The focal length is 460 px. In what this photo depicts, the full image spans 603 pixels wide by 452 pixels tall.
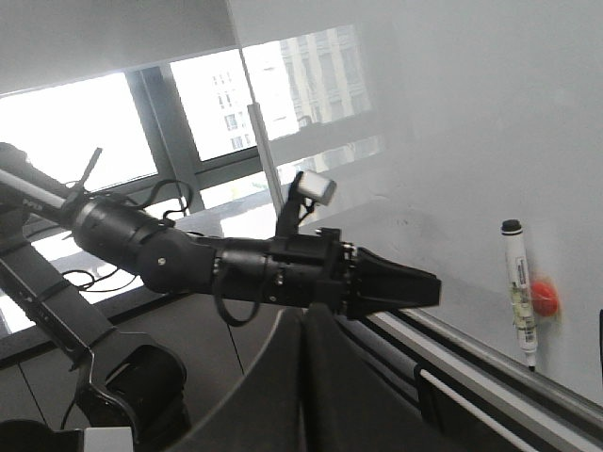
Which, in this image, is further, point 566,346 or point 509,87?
point 566,346

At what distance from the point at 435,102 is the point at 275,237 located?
0.638 feet

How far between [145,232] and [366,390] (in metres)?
0.351

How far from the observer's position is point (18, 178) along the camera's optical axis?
1.424 feet

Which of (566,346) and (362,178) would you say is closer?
(566,346)

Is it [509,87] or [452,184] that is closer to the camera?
[509,87]

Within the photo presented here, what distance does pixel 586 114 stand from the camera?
0.971 feet

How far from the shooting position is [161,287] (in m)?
0.388

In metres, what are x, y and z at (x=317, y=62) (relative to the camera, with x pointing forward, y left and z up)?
(0.630, -0.016, 0.209)

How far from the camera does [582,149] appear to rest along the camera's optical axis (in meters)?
0.306

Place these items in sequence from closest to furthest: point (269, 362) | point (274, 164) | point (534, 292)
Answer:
point (269, 362), point (534, 292), point (274, 164)

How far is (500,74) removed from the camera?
34.9 cm

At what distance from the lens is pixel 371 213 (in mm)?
618

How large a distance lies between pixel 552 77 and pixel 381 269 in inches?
7.04

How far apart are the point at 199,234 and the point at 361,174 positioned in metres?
0.275

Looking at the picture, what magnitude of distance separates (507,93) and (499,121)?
0.074 feet

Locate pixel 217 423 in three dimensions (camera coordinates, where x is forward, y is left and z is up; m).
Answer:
(0.067, 0.013, -0.030)

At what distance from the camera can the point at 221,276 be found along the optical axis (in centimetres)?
37.7

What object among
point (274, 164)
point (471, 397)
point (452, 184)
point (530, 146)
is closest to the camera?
point (530, 146)

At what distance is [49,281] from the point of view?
1.640 feet

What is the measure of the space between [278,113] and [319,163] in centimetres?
15.8

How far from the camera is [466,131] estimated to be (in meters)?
0.400

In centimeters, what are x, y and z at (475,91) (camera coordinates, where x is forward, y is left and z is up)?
(37.8, -13.8, 10.1)
